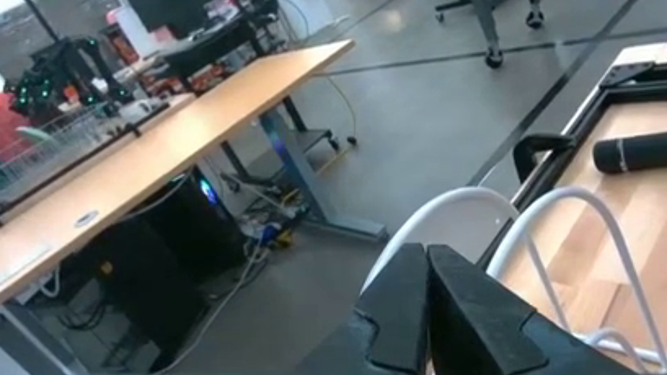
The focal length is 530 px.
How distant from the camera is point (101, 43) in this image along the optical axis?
276.6 cm

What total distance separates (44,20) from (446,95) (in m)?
2.194

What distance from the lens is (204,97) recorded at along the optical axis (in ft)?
7.908

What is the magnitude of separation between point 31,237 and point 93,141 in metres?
0.720

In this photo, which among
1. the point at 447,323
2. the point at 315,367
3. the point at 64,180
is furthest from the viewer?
the point at 64,180

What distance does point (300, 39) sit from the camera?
5516 millimetres

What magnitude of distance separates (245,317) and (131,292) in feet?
1.490

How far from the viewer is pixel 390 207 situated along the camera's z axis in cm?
241.4

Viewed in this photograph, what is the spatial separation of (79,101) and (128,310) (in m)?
1.093

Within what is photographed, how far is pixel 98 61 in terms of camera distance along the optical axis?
2.639 metres

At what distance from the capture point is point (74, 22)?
289.2cm

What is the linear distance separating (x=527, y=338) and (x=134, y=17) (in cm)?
288.9

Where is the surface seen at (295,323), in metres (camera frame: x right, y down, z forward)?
(-0.138, 0.521, 2.057)

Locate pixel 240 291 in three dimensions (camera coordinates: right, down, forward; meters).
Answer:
(-0.411, 0.464, 2.432)

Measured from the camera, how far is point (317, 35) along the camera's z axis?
5.483m

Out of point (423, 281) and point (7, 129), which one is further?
point (7, 129)

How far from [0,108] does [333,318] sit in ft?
6.266

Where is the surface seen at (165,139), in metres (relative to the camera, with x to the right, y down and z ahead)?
(-0.626, -0.182, 2.042)

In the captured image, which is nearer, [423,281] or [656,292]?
[423,281]

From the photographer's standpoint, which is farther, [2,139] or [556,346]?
[2,139]

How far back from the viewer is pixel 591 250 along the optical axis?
0.508 m

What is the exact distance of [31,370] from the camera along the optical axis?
178.9 cm

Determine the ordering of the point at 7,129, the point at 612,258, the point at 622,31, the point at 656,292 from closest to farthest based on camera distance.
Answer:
the point at 656,292, the point at 612,258, the point at 7,129, the point at 622,31
